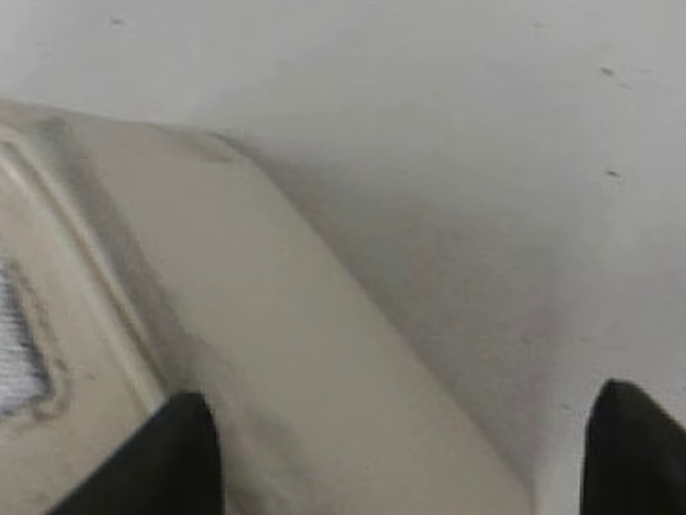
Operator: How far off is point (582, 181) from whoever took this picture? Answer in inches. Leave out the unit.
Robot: 9.5
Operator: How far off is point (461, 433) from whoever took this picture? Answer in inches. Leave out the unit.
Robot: 9.9
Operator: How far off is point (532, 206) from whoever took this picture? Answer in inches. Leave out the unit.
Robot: 9.7
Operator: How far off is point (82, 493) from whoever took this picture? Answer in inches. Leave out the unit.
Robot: 3.7
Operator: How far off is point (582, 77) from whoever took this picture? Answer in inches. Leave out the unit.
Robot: 9.4
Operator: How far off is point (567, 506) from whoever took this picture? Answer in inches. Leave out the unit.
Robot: 10.0
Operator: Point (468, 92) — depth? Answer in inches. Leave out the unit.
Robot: 9.7
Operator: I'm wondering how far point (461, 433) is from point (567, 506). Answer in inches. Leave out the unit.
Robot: 1.5
